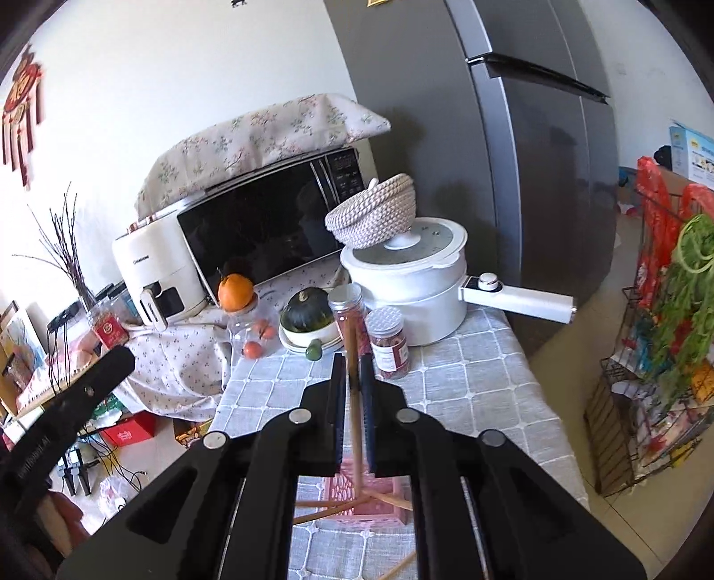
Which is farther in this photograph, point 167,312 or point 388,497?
point 167,312

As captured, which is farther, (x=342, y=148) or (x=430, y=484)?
(x=342, y=148)

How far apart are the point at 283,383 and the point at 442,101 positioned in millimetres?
704

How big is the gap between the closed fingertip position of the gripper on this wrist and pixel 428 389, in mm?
345

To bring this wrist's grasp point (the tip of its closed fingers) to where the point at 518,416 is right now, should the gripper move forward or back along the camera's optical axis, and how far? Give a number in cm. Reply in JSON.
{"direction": "forward", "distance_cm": 19.5}

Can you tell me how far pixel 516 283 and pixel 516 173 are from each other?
24.6cm

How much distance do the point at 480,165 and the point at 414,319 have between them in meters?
0.358

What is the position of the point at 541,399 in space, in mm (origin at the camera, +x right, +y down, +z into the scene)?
(295, 162, 329)

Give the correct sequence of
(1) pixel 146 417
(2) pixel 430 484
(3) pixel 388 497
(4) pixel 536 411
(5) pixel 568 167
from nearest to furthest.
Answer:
(2) pixel 430 484
(3) pixel 388 497
(4) pixel 536 411
(5) pixel 568 167
(1) pixel 146 417

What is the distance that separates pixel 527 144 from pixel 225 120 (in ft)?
2.890

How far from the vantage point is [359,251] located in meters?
0.507

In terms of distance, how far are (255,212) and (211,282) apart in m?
0.200

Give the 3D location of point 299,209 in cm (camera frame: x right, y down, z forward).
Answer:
(-12.3, -20.3, 61.9)

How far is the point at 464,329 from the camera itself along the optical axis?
51.0cm

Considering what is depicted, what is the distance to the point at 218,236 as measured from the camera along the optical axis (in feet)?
1.873

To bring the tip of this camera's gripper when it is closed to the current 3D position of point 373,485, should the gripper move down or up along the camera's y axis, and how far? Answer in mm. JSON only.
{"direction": "down", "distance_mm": 177}

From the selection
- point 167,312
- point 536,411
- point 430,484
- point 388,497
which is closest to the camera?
point 430,484

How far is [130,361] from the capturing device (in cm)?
12.0

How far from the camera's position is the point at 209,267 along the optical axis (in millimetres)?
592

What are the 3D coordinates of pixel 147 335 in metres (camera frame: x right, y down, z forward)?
(-0.593, 0.118, 0.632)

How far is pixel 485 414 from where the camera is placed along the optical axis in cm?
35.0

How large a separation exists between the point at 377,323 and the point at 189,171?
0.491 m

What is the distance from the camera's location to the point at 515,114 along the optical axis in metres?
0.358

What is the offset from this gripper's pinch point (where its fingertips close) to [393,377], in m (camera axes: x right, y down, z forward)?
(0.071, 0.108, 0.334)

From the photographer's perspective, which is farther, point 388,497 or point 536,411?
point 536,411

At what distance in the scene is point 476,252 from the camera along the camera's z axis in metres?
0.637

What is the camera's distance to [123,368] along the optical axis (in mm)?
113
